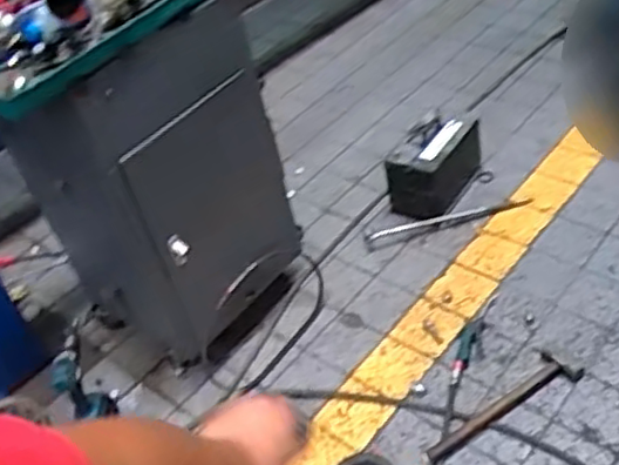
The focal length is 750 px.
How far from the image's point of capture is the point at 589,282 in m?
1.91

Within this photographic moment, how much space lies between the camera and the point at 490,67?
8.832 feet

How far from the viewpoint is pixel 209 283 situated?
1.85 meters

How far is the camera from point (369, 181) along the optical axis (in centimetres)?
236.4

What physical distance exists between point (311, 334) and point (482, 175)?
28.20 inches

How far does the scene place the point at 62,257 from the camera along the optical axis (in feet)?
8.38

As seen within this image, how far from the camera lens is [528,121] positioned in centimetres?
244.4

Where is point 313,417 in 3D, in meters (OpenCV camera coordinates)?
(0.010, 0.434, 1.779)

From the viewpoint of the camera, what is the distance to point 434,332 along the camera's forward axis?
1894 mm

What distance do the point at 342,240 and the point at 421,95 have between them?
0.76m

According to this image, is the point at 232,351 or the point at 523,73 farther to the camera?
the point at 523,73

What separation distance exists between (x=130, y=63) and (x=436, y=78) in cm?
150.1

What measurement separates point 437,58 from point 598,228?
3.246 feet

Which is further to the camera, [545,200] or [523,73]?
[523,73]

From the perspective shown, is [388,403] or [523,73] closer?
[388,403]

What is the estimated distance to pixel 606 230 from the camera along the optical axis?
2.02 metres

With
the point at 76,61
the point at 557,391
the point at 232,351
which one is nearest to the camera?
the point at 76,61

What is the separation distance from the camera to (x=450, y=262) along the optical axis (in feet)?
6.74

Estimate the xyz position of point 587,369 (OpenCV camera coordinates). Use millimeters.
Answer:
(644, 316, 1732)

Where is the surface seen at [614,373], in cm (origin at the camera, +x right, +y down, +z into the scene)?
(70.0, 32.4, 171.5)

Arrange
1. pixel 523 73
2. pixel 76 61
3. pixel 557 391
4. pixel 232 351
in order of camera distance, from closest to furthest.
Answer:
pixel 76 61 < pixel 557 391 < pixel 232 351 < pixel 523 73

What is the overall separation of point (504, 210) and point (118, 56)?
1200 millimetres

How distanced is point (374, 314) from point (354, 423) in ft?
1.14
